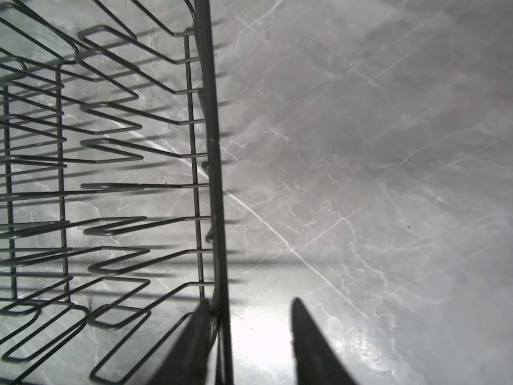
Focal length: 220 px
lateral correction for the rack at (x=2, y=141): 30.6 cm left
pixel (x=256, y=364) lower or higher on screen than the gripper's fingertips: lower
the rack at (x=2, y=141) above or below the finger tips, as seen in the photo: above
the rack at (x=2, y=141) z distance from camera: 26.9 cm
